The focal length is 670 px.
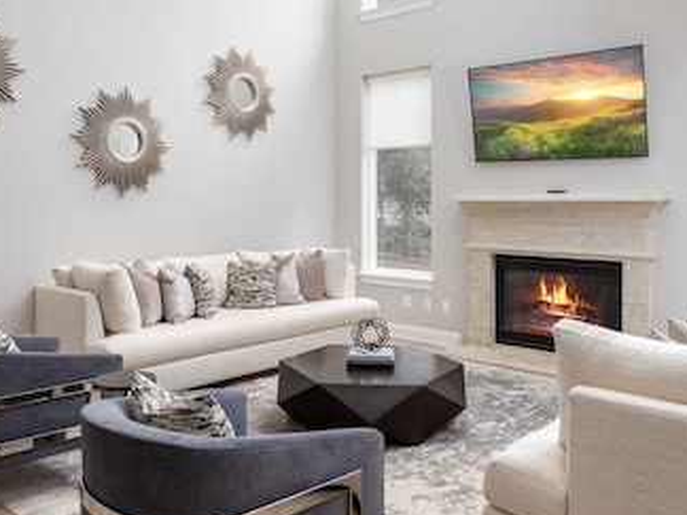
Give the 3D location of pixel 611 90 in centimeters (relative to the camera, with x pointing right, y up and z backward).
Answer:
(209, 132, -525)

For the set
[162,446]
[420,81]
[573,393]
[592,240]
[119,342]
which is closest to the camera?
[162,446]

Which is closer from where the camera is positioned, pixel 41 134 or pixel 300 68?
pixel 41 134

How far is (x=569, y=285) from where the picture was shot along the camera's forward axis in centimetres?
574

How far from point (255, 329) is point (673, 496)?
3508 mm

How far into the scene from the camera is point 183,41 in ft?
18.8

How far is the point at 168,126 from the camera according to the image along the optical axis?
18.6 feet

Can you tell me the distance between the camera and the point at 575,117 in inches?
215

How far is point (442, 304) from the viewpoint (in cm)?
645

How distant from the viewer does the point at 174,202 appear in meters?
5.80

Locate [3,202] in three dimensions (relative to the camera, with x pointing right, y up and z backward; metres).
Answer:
(-2.43, 0.40, -4.73)

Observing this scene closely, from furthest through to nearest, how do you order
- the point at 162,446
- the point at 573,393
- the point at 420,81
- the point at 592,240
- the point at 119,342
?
the point at 420,81 → the point at 592,240 → the point at 119,342 → the point at 573,393 → the point at 162,446

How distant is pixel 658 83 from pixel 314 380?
3.48 metres

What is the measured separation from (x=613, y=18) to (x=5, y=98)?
15.2 feet

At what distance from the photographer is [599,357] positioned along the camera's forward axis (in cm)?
220

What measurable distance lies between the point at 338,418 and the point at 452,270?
2.90m

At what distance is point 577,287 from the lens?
5.69 meters

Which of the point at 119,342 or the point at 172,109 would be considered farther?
the point at 172,109

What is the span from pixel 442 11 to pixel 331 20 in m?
1.36

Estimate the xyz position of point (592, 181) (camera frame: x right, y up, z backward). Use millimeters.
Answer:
(2008, 628, -5473)

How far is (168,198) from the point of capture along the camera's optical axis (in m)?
5.75

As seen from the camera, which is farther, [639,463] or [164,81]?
[164,81]

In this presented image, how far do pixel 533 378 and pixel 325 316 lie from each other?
5.57ft
